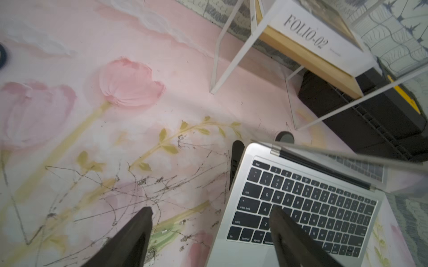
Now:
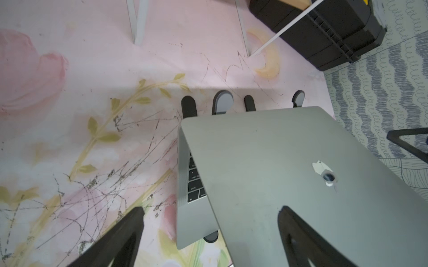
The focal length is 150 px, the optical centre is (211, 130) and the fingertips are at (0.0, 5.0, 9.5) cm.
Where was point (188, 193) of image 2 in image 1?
[230, 226]
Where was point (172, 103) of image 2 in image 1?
[225, 142]
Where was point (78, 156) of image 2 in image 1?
[143, 153]
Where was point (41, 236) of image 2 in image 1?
[84, 210]
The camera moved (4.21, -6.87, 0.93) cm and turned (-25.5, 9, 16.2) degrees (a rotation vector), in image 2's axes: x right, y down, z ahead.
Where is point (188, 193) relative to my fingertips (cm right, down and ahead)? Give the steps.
Same point in image 1: (230, 226)
Lens distortion: small
With the camera's turn undone = (230, 226) rotated by (25.5, -9, -16.2) degrees = (219, 144)
Parallax in y = 144 - 193 = -49 px
Pixels from centre = 144 - 130 = 14 px
Depth = (focal length × move down - pixels from centre × move ahead) / parallax = (150 × (-6.87) - 14 × 0.93) / (-49) = (-1030.5 - 13.02) / (-49) = -1043.52 / (-49) = 21.3 cm
Right of the camera ≈ -3.3 cm
Down from the camera ≈ 8.4 cm
Offset = (right, down, depth) - fingertips = (-3.3, 8.4, 21.3) - (0.0, 5.0, 9.5) = (-3.3, 3.4, 11.8) cm
Between the fingers? no
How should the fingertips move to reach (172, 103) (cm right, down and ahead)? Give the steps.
Same point in image 1: (225, 142)
Lens distortion: small, but non-square pixels can throw off triangulation
Depth by eye ≈ 29.0 cm
Right of the camera ≈ -7.5 cm
Down from the camera ≈ -4.9 cm
Offset = (right, down, depth) - fingertips = (-7.5, -4.9, 29.0) - (0.0, 5.0, 9.5) = (-7.5, -9.9, 19.5) cm
Between the fingers? no
